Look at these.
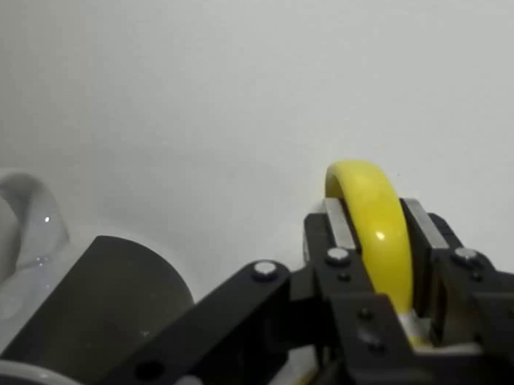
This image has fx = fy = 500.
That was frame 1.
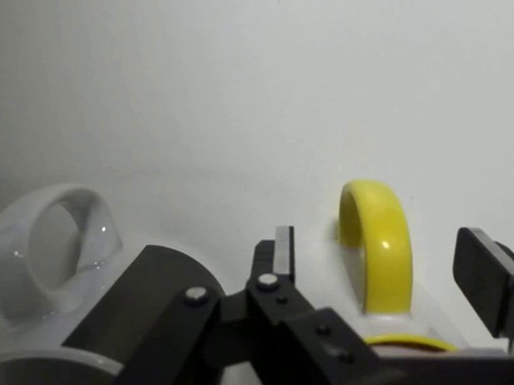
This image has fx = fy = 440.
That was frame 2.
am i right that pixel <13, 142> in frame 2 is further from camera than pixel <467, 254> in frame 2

Yes.

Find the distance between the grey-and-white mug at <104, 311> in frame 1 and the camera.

About 16.6 cm.

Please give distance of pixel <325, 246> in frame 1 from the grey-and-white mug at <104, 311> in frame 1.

I'd say 7.7 cm.

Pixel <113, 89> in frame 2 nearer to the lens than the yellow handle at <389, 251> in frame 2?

No.

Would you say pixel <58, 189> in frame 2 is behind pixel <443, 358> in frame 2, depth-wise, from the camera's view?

Yes.

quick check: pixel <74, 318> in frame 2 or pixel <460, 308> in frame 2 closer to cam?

Pretty sure it's pixel <74, 318> in frame 2.

